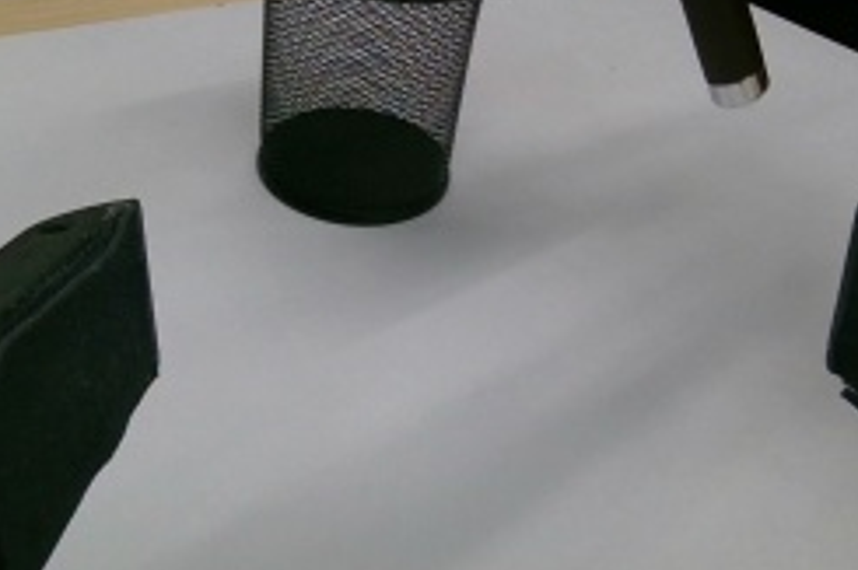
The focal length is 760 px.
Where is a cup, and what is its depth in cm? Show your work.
Position in the image: (348, 110)
Endpoints: (264, 62), (467, 62)
Span in the image = 467 − 264 = 203 px
Actual span ≈ 7.5 cm
Depth = focal length × actual span / span in the image = 760 × 7.5 / 203 = 28.1 cm
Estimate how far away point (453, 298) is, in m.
0.278
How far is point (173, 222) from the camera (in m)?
0.287
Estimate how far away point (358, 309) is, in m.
0.266
